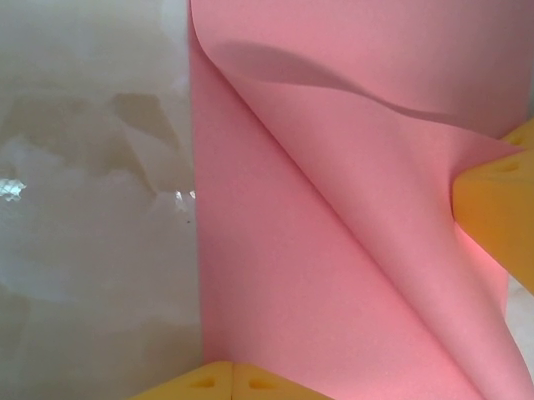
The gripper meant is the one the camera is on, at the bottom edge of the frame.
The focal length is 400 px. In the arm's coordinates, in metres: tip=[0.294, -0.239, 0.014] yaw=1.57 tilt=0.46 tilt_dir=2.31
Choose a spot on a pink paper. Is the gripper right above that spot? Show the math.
Pink paper: pixel (346, 285)
Where the gripper would land: (229, 378)
Offset right in the image: about 0.031 m
Offset up in the image: about 0.021 m
Image right, in the arm's axes = (cos(yaw), sin(yaw)) = (cos(1.57), sin(1.57)) = (0.001, 1.000)
Image up, in the arm's axes = (-sin(yaw), cos(yaw)) = (-1.000, 0.001)
Move = offset right * image right + offset up * image up = 0.031 * (0.001, 1.000) + 0.021 * (-1.000, 0.001) = (-0.021, 0.031) m
Goal = tip + move = (0.294, -0.239) + (-0.021, 0.031) = (0.273, -0.208) m
Length of the move = sqrt((-0.021)^2 + 0.031^2) = 0.037 m
Lined up (within 0.02 m)? 0.037 >= 0.02, so no
